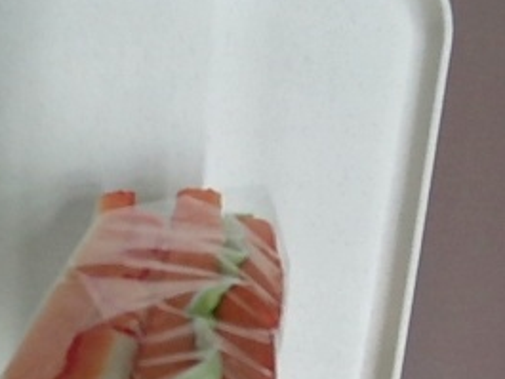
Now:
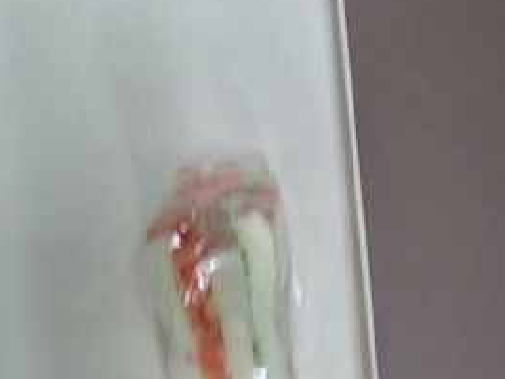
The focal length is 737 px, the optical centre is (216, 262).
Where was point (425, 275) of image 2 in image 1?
out of view
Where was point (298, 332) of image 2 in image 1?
out of view
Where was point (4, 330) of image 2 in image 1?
out of view
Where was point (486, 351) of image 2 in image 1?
out of view
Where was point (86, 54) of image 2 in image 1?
[68, 7]
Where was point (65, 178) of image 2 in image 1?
out of view
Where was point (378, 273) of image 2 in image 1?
out of view
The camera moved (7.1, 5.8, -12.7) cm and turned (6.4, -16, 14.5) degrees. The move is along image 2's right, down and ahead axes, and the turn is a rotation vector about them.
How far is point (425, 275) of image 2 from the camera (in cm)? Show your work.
In image 1: out of view, so can't triangulate
Depth by eye ≈ 36.1 cm
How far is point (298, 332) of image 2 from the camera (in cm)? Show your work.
In image 1: out of view, so can't triangulate
Depth by eye ≈ 36.0 cm
